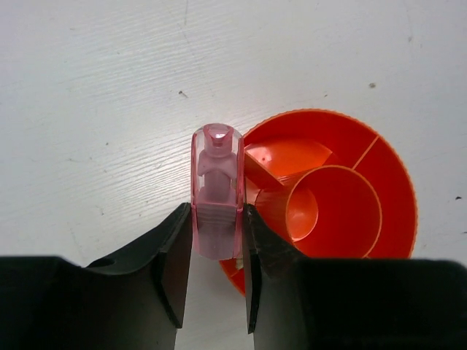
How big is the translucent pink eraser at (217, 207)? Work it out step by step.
Physical size ≈ 6.5 cm
Edges: (217, 124), (217, 259)
Size in the image = 259 - 124 = 135 px
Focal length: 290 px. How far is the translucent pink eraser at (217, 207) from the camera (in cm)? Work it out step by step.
Distance = focal length · physical size / size in the image = 290 · 6.5 / 135 = 14.0 cm
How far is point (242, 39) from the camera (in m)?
0.300
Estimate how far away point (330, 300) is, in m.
0.032
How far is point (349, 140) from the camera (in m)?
0.231
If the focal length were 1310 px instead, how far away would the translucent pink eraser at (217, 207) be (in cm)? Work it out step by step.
Distance = focal length · physical size / size in the image = 1310 · 6.5 / 135 = 63.1 cm
